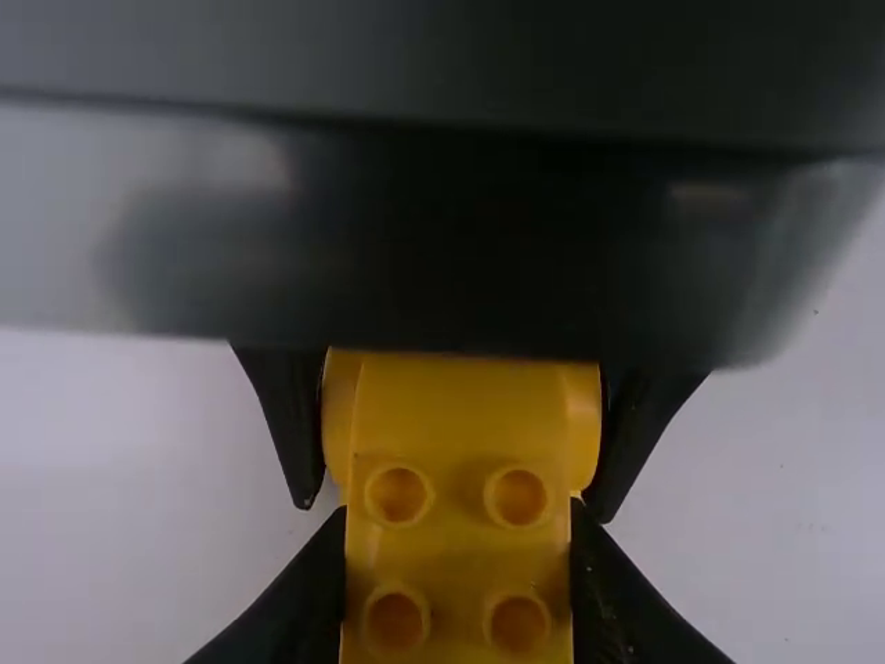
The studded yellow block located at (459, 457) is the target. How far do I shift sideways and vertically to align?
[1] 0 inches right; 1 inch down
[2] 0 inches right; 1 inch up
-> [2]
